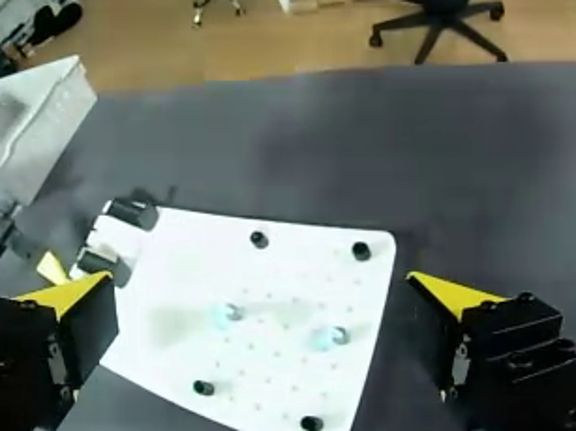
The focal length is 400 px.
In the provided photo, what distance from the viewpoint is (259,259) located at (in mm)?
303

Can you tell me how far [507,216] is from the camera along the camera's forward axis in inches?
9.95

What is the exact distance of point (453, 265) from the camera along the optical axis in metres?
0.252

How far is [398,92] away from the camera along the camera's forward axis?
0.348 meters

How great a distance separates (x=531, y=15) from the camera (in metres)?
1.287

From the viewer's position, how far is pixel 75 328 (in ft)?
0.269

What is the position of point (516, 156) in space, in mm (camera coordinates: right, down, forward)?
(178, -39, 271)

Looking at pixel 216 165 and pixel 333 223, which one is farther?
pixel 216 165

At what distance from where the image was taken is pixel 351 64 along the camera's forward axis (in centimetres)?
153.0

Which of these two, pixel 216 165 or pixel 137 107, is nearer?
pixel 216 165

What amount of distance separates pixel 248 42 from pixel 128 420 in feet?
6.331

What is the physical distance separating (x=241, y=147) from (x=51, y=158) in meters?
0.320

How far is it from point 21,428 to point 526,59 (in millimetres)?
1592

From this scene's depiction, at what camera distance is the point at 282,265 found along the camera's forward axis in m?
0.294

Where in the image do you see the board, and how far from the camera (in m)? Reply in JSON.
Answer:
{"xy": [259, 383], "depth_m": 0.252}

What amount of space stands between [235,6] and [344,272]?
222.1cm

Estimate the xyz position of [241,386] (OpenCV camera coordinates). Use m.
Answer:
(-0.030, 0.120, 0.255)

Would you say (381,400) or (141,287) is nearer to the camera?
(381,400)
